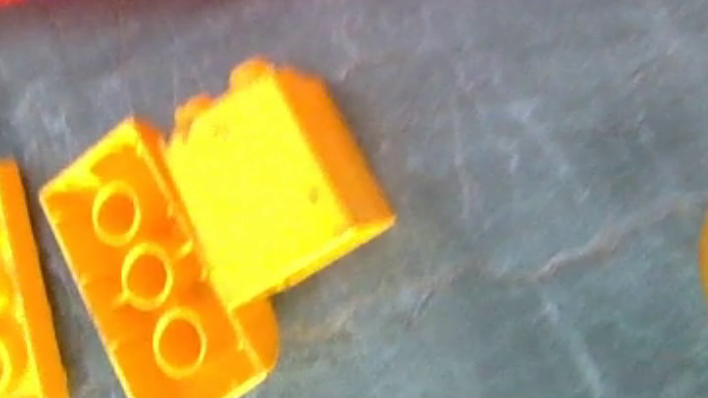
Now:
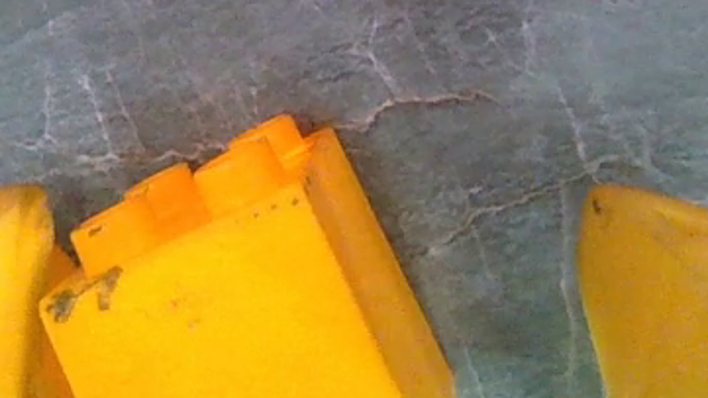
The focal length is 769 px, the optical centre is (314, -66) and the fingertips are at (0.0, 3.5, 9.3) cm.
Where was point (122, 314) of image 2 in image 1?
[193, 143]
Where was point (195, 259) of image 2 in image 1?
[223, 109]
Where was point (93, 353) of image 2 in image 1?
[184, 157]
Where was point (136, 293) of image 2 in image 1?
[198, 131]
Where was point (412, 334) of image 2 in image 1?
[352, 169]
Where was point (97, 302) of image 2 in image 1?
[182, 140]
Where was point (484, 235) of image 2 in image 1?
[411, 134]
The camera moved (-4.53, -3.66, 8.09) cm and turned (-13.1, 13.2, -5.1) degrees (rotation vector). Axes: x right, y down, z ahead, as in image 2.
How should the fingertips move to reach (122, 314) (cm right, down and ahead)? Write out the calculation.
In image 1: (193, 143)
Lens distortion: small
Corrected for the turn = (193, 143) rotated by (13.1, -13.2, 5.1) degrees = (-3, -50)
Shift in y = -50 - 314 = -364 px
Pixels from centre = -50 - (-66) = 16 px
Depth = (focal length * move down - pixels from centre * move ahead) / shift = (769 * (-3.66) - 16 * 8.09) / (-364) = (-2814.54 - 129.44) / (-364) = -2943.98 / (-364) = 8.1 cm
Right of the camera = (x - centre x) * depth / focal length = (122 - 314) * 8.1 / 769 = -2.0 cm
Down from the camera = (y - centre y) * depth / focal length = (314 - (-66)) * 8.1 / 769 = 4.0 cm
Offset = (right, down, depth) - fingertips = (-2.0, 4.0, 8.1) - (0.0, 3.5, 9.3) = (-2.0, 0.5, -1.2) cm
Between the fingers? maybe
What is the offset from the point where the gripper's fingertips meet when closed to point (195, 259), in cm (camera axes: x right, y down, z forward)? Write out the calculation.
In image 1: (223, 109)
Lens distortion: small
Corrected for the turn = (223, 109) rotated by (13.1, -13.2, 5.1) degrees = (31, -83)
Shift in y = -83 - 259 = -342 px
Pixels from centre = -83 - (-66) = -17 px
Depth = (focal length * move down - pixels from centre * move ahead) / shift = (769 * (-3.66) - (-17) * 8.09) / (-342) = (-2814.54 - (-137.53)) / (-342) = -2677.01 / (-342) = 7.8 cm
Right of the camera = (x - centre x) * depth / focal length = (195 - 314) * 7.8 / 769 = -1.2 cm
Down from the camera = (y - centre y) * depth / focal length = (259 - (-66)) * 7.8 / 769 = 3.3 cm
Offset = (right, down, depth) - fingertips = (-1.2, 3.3, 7.8) - (0.0, 3.5, 9.3) = (-1.2, -0.2, -1.5) cm
Between the fingers? yes
